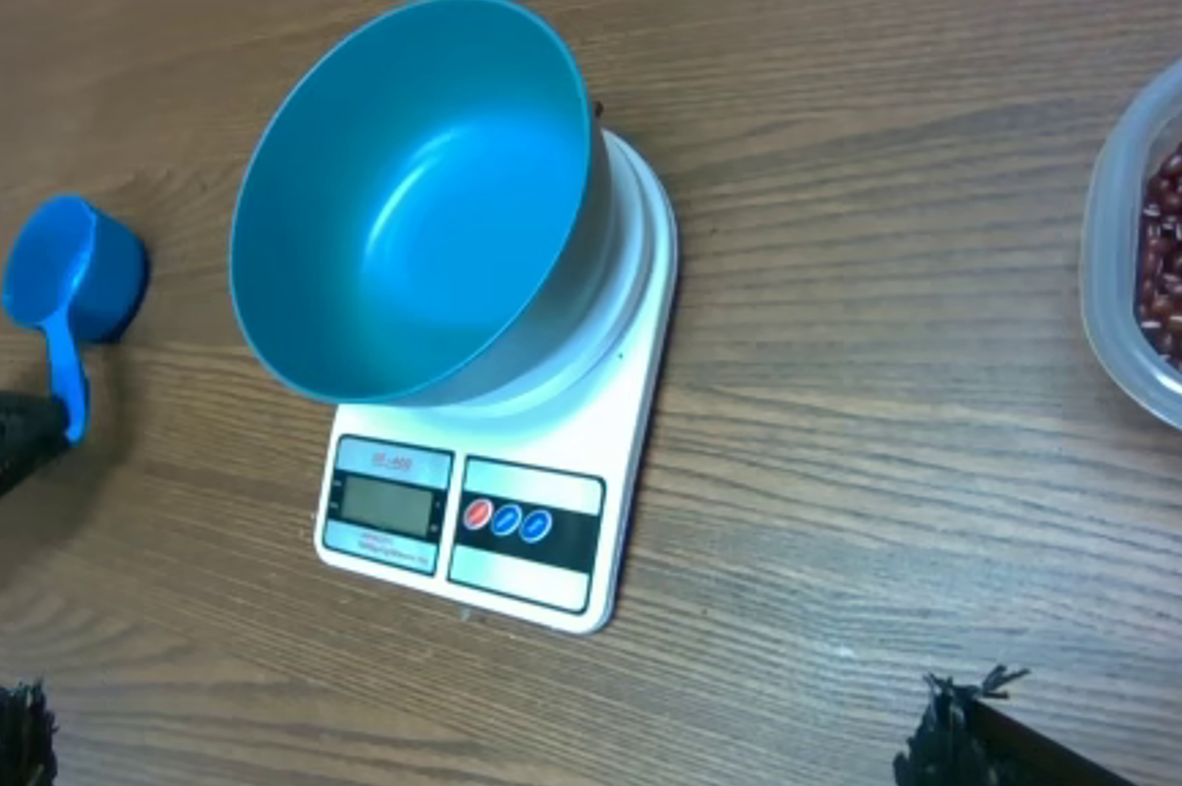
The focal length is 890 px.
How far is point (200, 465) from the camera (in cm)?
49.9
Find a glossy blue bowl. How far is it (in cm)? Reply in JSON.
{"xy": [419, 249], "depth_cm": 40.3}
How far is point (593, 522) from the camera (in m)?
0.351
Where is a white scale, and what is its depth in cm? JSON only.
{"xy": [479, 487], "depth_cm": 38.0}
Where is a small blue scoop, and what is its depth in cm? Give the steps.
Position in the image: (77, 260)
Edge pixels: (4, 289), (117, 337)
Size in pixels = √((117 − 4)² + (337 − 289)²) = 123 px
Physical size ≈ 8.1 cm
Distance = focal length × physical size ÷ size in pixels = 890 × 8.1 ÷ 123 = 58.6 cm
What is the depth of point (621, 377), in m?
0.357
